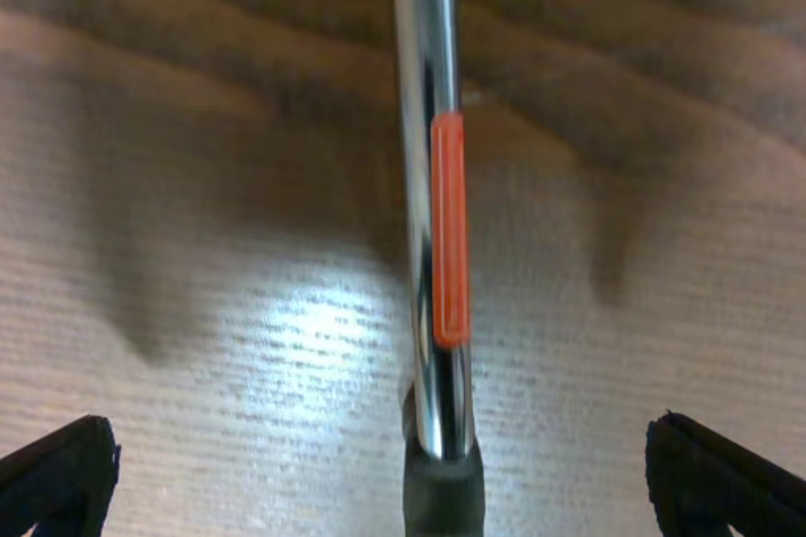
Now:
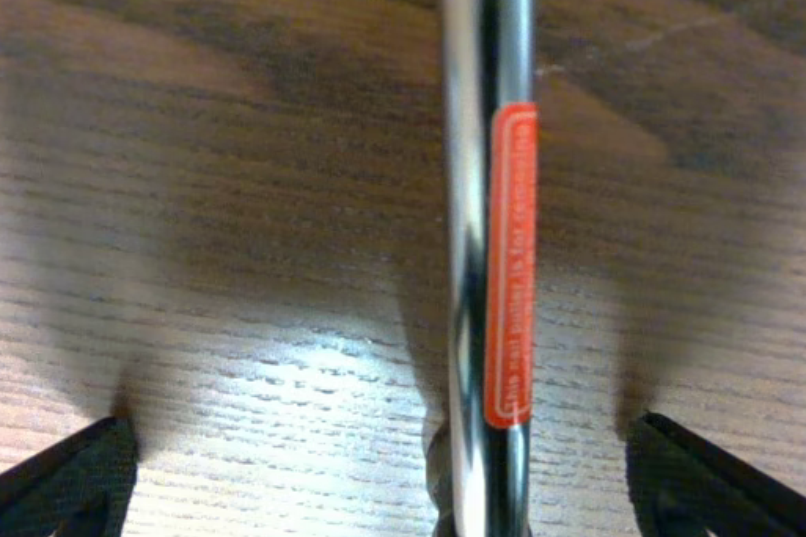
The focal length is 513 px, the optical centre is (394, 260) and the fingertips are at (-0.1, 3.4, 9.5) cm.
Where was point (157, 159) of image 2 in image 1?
[193, 165]
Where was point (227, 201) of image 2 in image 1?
[243, 196]
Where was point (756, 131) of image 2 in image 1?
[643, 143]
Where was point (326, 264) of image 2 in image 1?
[320, 245]
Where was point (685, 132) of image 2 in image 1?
[590, 143]
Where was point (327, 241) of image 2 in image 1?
[321, 226]
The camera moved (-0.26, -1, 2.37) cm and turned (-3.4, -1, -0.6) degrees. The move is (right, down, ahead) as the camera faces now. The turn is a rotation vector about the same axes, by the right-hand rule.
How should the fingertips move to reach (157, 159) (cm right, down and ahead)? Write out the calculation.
Match in image 1: (193, 165)
Lens distortion: small
Corrected for the turn = (193, 165) rotated by (3.4, 1, 0.6) degrees = (202, 132)
Shift in x = 202 − 157 = 45 px
Pixels from centre = 202 − 394 = -192 px
Depth = (focal length × move right − pixels from centre × move ahead) ÷ shift = (513 × (-0.26) − (-192) × 2.37) ÷ 45 = (-133.38 − (-455.04)) ÷ 45 = 321.66 ÷ 45 = 7.1 cm
Right of the camera = (x − centre x) × depth ÷ focal length = (157 − 394) × 7.1 ÷ 513 = -3.3 cm
Down from the camera = (y − centre y) × depth ÷ focal length = (159 − 260) × 7.1 ÷ 513 = -1.4 cm
Offset = (right, down, depth) − fingertips = (-3.3, -1.4, 7.1) − (-0.1, 3.4, 9.5) = (-3.2, -4.8, -2.4) cm
If I closed now, would that point be between the fingertips? no
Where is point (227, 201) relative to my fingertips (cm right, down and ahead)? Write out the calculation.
Match in image 1: (243, 196)
Lens distortion: small
Corrected for the turn = (243, 196) rotated by (3.4, 1, 0.6) degrees = (252, 164)
Shift in y = 164 − 201 = -37 px
Pixels from centre = 164 − 260 = -96 px
Depth = (focal length × move down − pixels from centre × move ahead) ÷ shift = (513 × (-1) − (-96) × 2.37) ÷ (-37) = (-513 − (-227.52)) ÷ (-37) = -285.48 ÷ (-37) = 7.7 cm
Right of the camera = (x − centre x) × depth ÷ focal length = (227 − 394) × 7.7 ÷ 513 = -2.5 cm
Down from the camera = (y − centre y) × depth ÷ focal length = (201 − 260) × 7.7 ÷ 513 = -0.9 cm
Offset = (right, down, depth) − fingertips = (-2.5, -0.9, 7.7) − (-0.1, 3.4, 9.5) = (-2.4, -4.3, -1.8) cm
If I closed now, would that point be between the fingertips? no
